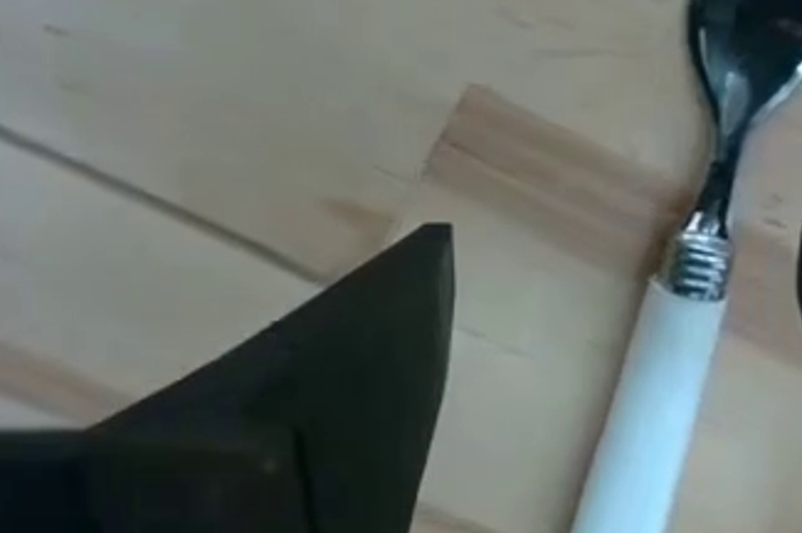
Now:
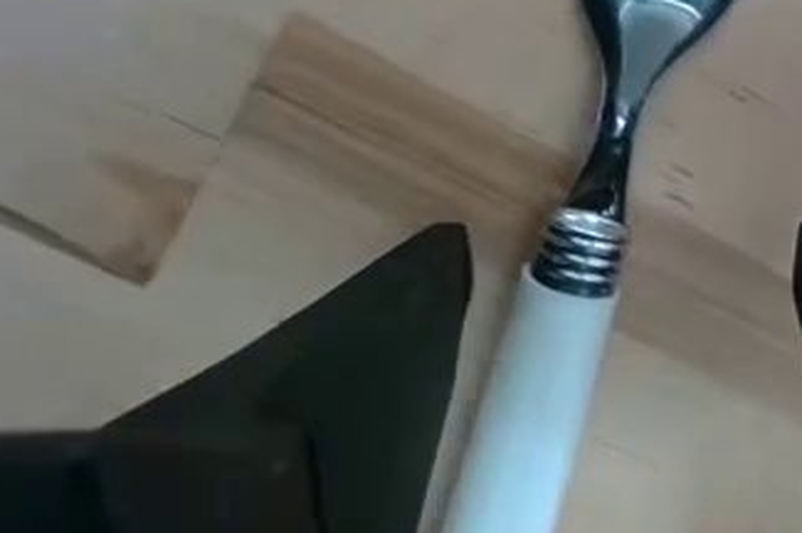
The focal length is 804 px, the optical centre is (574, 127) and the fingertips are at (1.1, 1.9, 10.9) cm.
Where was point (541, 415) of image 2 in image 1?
[668, 398]
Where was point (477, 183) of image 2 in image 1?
[617, 214]
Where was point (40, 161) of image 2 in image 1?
[279, 204]
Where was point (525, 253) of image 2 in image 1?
[652, 267]
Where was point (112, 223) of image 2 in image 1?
[330, 250]
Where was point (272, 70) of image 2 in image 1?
[454, 129]
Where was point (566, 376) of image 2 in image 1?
[685, 367]
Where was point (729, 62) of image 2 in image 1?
out of view
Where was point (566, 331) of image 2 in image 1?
[685, 329]
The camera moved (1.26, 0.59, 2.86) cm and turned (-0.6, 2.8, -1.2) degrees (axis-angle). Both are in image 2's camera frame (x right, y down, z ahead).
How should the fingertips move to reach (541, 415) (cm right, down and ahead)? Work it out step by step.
Match in image 1: (668, 398)
Lens distortion: small
Corrected for the turn = (668, 398) rotated by (0.6, -2.8, 1.2) degrees = (623, 389)
Shift in x = 623 - 541 = 82 px
Pixels from centre = 623 - 574 = 49 px
Depth = (focal length · move right - pixels from centre · move ahead) / shift = (804 · 1.26 - 49 · 2.86) / 82 = (1013.04 - 140.14) / 82 = 872.9 / 82 = 10.6 cm
Right of the camera = (x - centre x) · depth / focal length = (541 - 574) · 10.6 / 804 = -0.4 cm
Down from the camera = (y - centre y) · depth / focal length = (415 - 127) · 10.6 / 804 = 3.8 cm
Offset = (right, down, depth) - fingertips = (-0.4, 3.8, 10.6) - (1.1, 1.9, 10.9) = (-1.5, 1.9, -0.3) cm
Would the fingertips close on that exact spot? maybe
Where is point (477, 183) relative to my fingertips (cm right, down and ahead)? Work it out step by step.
Match in image 1: (617, 214)
Lens distortion: small
Corrected for the turn = (617, 214) rotated by (0.6, -2.8, 1.2) degrees = (576, 206)
Shift in x = 576 - 477 = 99 px
Pixels from centre = 576 - 574 = 2 px
Depth = (focal length · move right - pixels from centre · move ahead) / shift = (804 · 1.26 - 2 · 2.86) / 99 = (1013.04 - 5.72) / 99 = 1007.32 / 99 = 10.2 cm
Right of the camera = (x - centre x) · depth / focal length = (477 - 574) · 10.2 / 804 = -1.2 cm
Down from the camera = (y - centre y) · depth / focal length = (183 - 127) · 10.2 / 804 = 0.7 cm
Offset = (right, down, depth) - fingertips = (-1.2, 0.7, 10.2) - (1.1, 1.9, 10.9) = (-2.3, -1.2, -0.7) cm
Would the fingertips close on that exact spot? maybe
